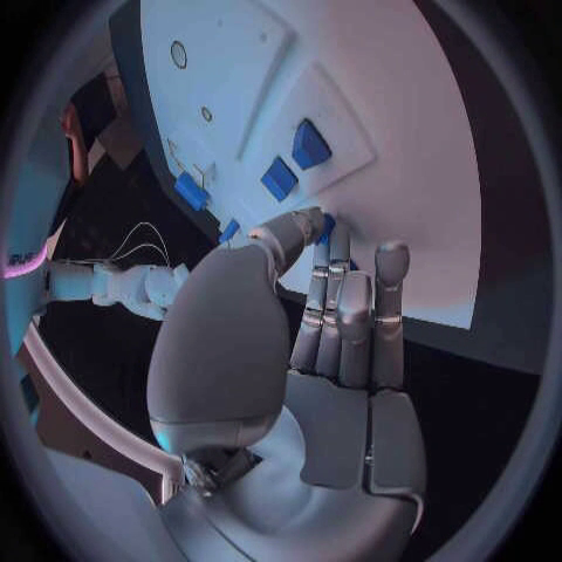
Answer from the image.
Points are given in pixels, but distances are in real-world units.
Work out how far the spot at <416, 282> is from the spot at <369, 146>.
Around 4.4 inches
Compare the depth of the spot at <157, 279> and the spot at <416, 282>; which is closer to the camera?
The spot at <416, 282>
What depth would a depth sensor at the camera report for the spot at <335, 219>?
Around 5.1 inches
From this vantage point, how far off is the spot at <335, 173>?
Around 3.6 inches
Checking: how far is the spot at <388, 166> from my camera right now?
Around 2.8 inches
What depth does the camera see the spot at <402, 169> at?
Around 2.6 inches
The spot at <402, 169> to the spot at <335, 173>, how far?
Around 1.6 inches
